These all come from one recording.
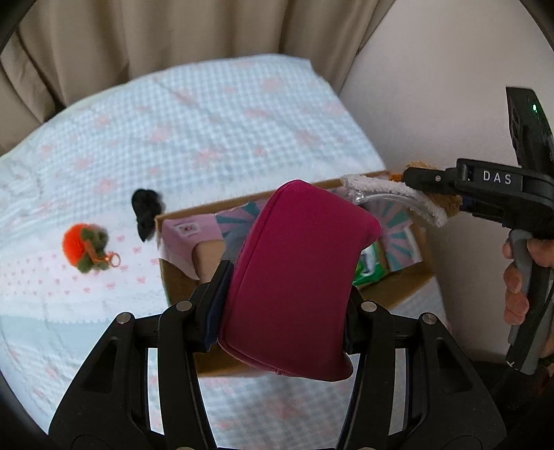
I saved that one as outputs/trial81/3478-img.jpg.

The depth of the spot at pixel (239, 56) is 48.4 cm.
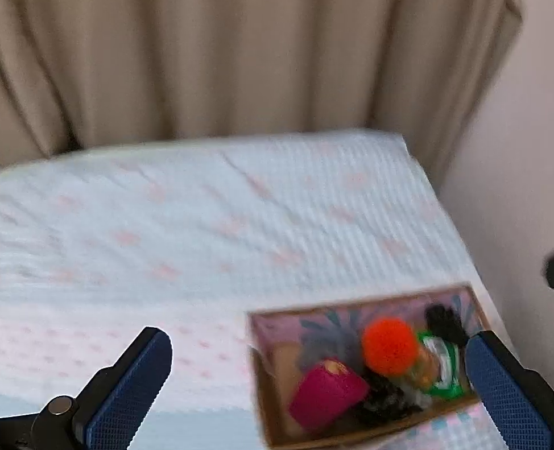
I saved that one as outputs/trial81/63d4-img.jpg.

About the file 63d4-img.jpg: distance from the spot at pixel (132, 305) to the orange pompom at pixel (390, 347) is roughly 39.1 cm
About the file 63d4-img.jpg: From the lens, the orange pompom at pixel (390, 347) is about 38.4 cm away.
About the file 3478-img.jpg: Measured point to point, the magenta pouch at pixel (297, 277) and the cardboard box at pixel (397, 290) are 21.9 cm apart.
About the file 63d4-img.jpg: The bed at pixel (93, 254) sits 57.7 cm from the camera.
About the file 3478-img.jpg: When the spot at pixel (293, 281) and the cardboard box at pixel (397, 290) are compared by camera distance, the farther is the cardboard box at pixel (397, 290).
